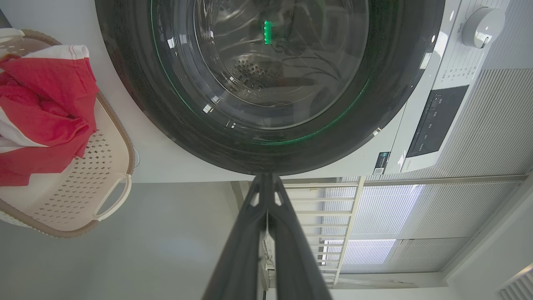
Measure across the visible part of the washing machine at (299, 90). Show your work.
Actual size: about 59.4 cm
Opposite edges: (127, 90), (470, 90)
Apparent size = 470 - 127 = 343 px
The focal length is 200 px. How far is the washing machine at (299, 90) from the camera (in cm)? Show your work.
Depth = focal length * actual size / apparent size = 200 * 59.4 / 343 = 34.6 cm
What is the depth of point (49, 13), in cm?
29.0
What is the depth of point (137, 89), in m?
0.315
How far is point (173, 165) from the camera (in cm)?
46.4
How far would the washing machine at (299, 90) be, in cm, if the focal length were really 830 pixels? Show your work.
Depth = focal length * actual size / apparent size = 830 * 59.4 / 343 = 143.7 cm
